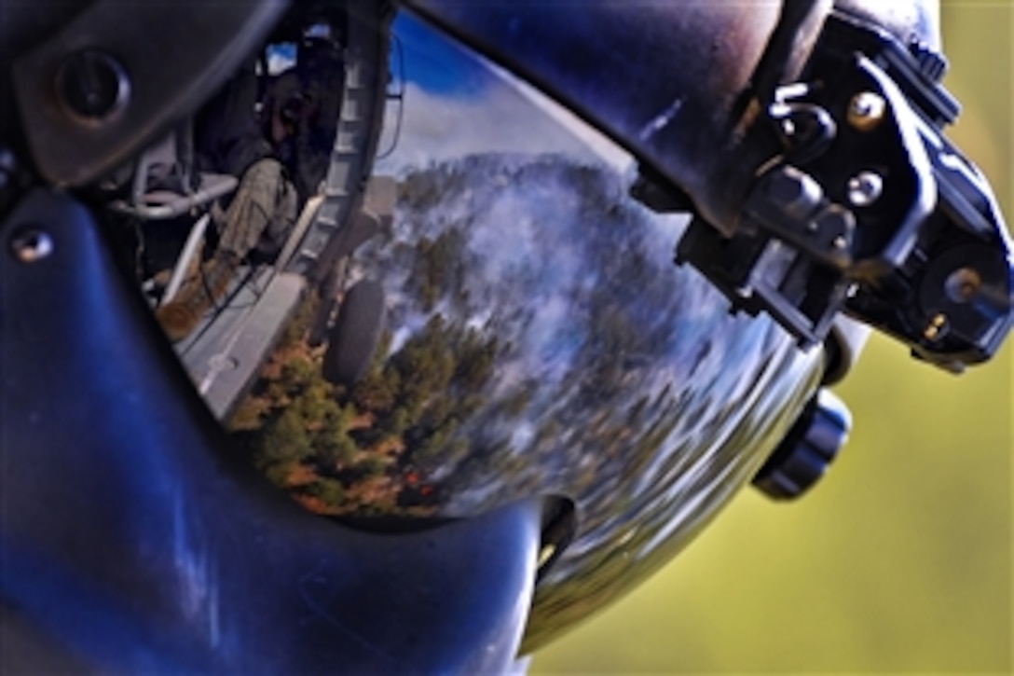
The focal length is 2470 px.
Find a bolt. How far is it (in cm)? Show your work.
Pixel: (92, 87)
Edges: (68, 58), (116, 114)
Apparent span = sqrt((116 - 68)^2 + (114 - 58)^2) = 74 px
Real span: about 1.4 cm
Depth = focal length * real span / apparent span = 2470 * 1.4 / 74 = 46.7 cm
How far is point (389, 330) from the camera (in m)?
0.495
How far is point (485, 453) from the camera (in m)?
0.517
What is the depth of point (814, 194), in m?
0.468
